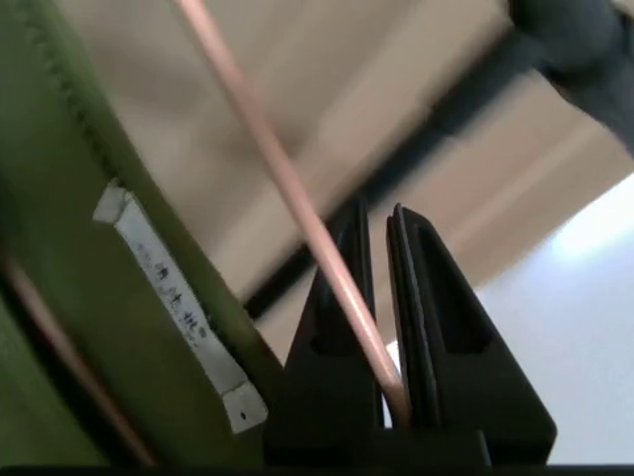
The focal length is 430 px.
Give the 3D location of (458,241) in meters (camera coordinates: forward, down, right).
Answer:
(0.797, 0.006, 0.270)

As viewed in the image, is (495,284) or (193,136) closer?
(193,136)

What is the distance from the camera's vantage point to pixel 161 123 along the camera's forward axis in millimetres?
429

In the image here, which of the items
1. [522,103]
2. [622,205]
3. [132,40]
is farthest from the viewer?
[622,205]

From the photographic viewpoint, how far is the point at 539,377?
82.8 cm

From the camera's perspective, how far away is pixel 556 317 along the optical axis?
32.16 inches

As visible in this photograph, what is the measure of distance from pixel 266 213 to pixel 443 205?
29.9 cm

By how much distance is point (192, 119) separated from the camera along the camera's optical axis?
0.434 m

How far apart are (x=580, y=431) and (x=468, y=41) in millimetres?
752

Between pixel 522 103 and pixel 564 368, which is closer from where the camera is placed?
pixel 522 103

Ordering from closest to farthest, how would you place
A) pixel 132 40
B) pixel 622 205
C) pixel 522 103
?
1. pixel 132 40
2. pixel 522 103
3. pixel 622 205

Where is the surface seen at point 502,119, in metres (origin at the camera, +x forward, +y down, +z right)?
(0.570, -0.162, 0.255)

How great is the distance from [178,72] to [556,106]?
499 millimetres

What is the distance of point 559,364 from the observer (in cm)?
80.8

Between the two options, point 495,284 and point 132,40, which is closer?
point 132,40

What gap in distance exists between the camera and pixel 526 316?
857mm

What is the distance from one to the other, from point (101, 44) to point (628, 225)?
2.783ft

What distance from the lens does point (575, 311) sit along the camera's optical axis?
0.795 meters

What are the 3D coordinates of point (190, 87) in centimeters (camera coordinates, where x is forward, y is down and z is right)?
(40.6, -13.9, -11.6)

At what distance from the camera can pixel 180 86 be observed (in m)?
0.400

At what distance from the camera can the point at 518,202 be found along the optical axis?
74.4 cm

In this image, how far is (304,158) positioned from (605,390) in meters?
0.708

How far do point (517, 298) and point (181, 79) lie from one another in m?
0.771
